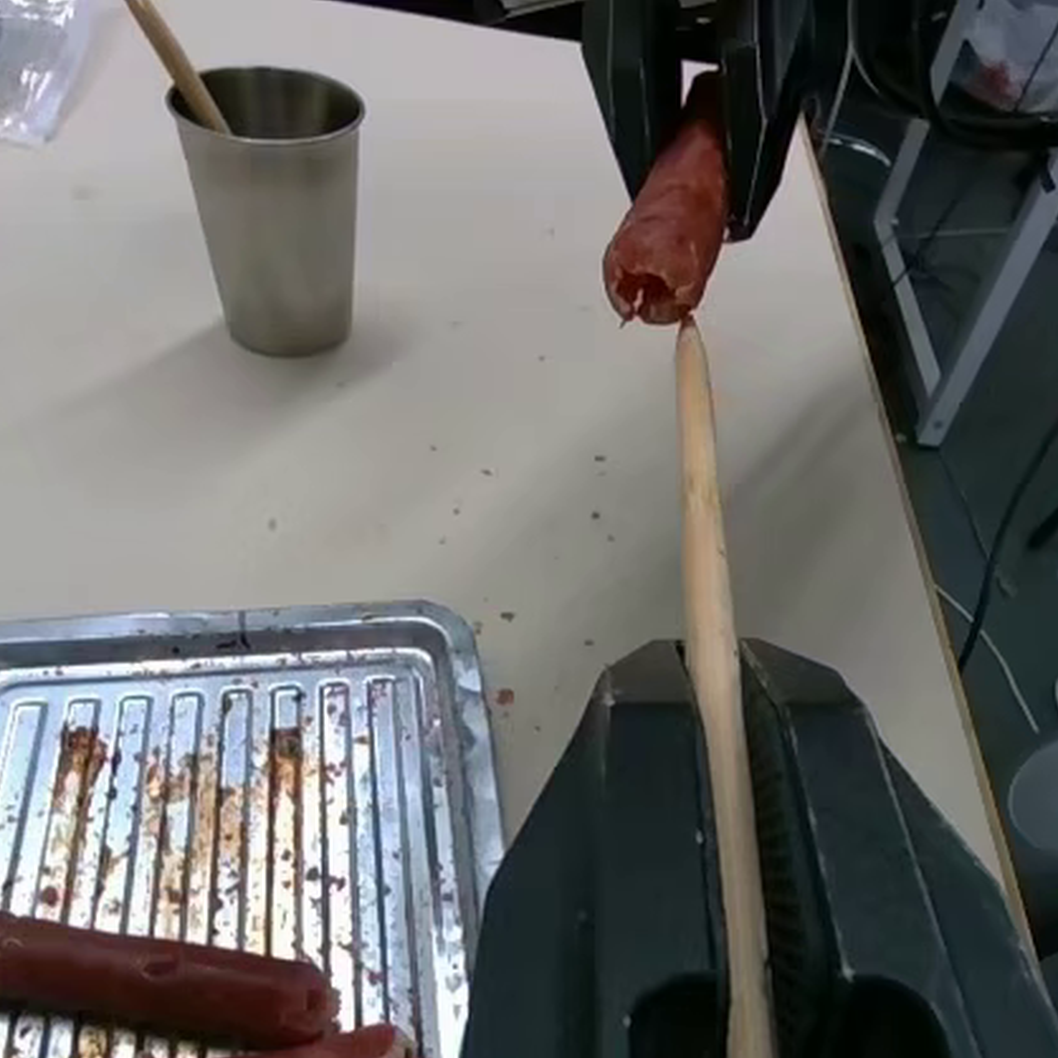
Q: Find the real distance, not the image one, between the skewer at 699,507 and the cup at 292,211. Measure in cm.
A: 27.2 cm
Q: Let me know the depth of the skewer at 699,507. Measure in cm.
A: 10.8 cm
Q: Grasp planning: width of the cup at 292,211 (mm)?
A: 51 mm
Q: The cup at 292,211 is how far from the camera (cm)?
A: 32.2 cm
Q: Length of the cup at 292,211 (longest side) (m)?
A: 0.097 m
